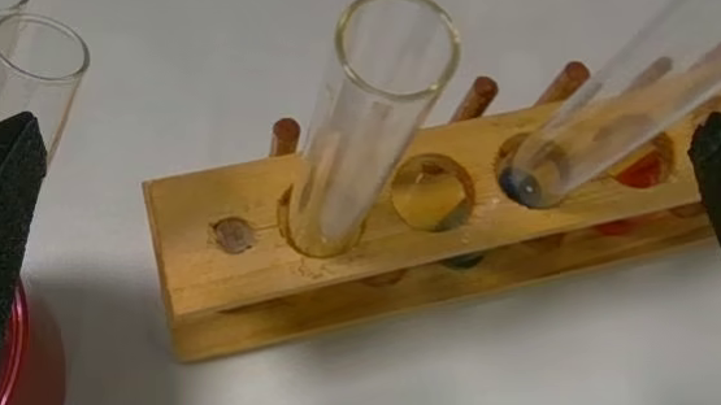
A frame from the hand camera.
(1) Any idea how far point 405,380 is from point 247,123, in cm? No need to be exact.
Solution: 11 centimeters.
(2) Compute the norm of the vector from point 135,329 to point 502,121. Give it in cm. No need to be exact.
Solution: 14 centimeters.
(3) Check if point 677,182 is closer to camera than point 498,392. Answer yes or no.
Solution: Yes.
(4) Tell me how far into the scene point 247,123 sits, measured from the camera. Give it in cm. No need to be exact.
Solution: 31 centimeters.
(5) Find the depth of point 502,121. Give it in cm. No need to be exact.
Solution: 23 centimeters.
(6) How far is point 405,380 from me, looking through this camera, in cm? No need to be exact.
Solution: 29 centimeters.
(7) Can you tell how far point 676,168 is from the camera, in cm? No need to be exact.
Solution: 23 centimeters.
